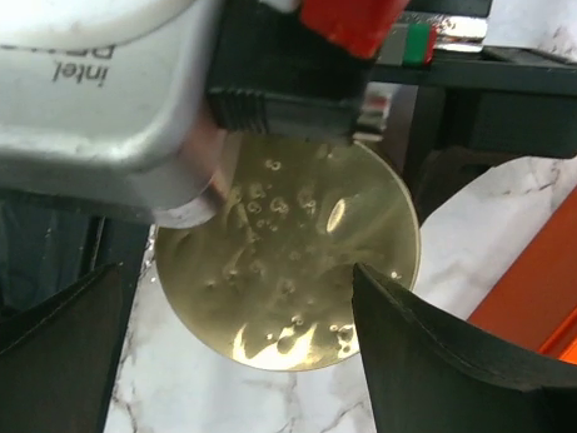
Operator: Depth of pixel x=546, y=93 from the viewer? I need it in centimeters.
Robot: I'd estimate 10.0 centimeters.
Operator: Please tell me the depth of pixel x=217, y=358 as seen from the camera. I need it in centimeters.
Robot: I'd say 24.2 centimeters.
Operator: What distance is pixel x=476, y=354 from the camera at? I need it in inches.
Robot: Estimated at 3.2 inches.
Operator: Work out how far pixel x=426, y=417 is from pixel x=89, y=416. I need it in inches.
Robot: Looks like 3.2 inches.
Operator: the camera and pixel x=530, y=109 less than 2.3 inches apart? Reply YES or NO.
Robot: NO
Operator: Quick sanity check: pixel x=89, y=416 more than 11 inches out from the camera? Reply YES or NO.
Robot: NO
